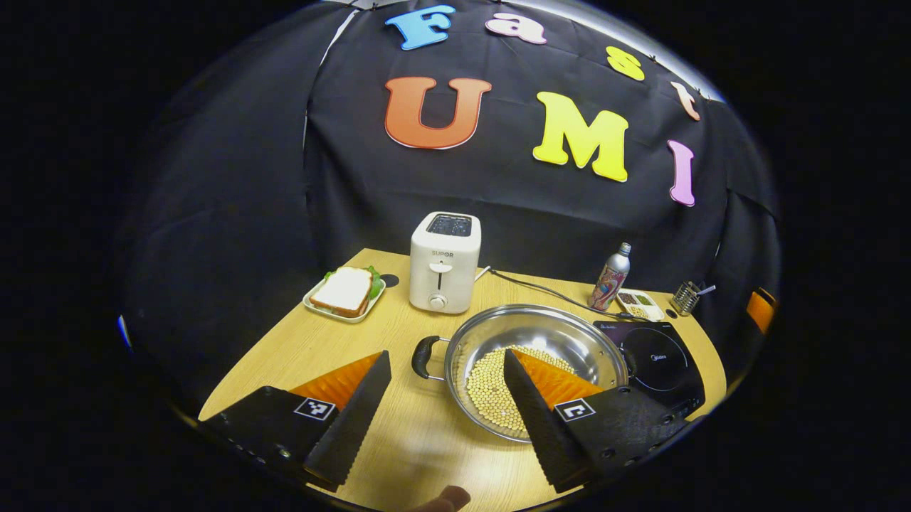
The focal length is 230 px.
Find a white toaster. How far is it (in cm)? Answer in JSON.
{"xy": [447, 233], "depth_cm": 40.3}
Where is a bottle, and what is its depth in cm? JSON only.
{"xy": [615, 271], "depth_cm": 41.0}
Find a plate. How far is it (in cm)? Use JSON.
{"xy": [308, 304], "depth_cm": 35.6}
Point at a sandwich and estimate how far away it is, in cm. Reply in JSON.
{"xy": [352, 285], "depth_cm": 39.8}
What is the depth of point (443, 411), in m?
0.23
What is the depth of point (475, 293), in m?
0.50
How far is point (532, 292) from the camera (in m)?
0.52
